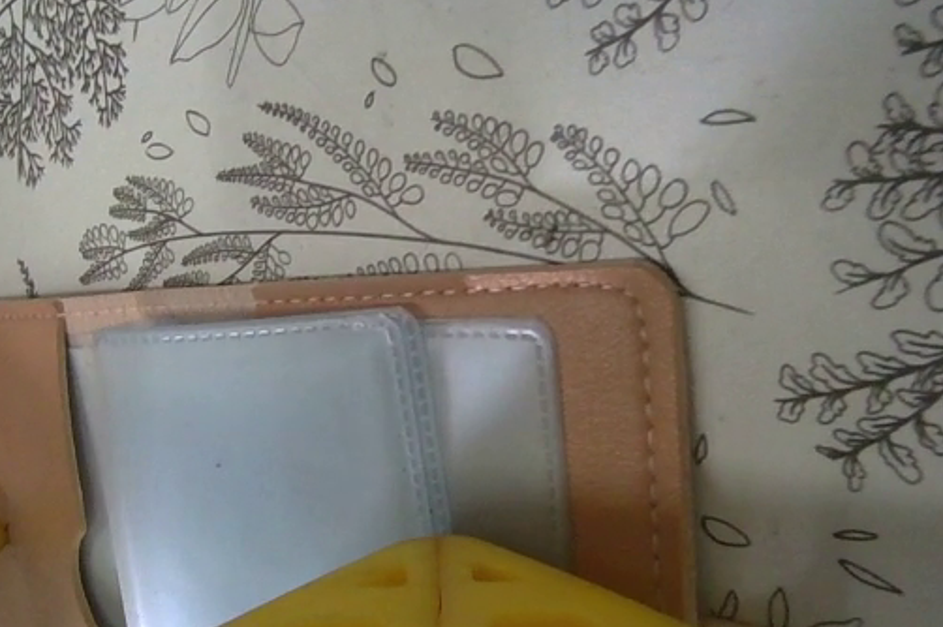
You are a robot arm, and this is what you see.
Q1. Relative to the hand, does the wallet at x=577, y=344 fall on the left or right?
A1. right

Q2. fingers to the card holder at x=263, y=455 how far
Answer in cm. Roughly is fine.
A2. 3

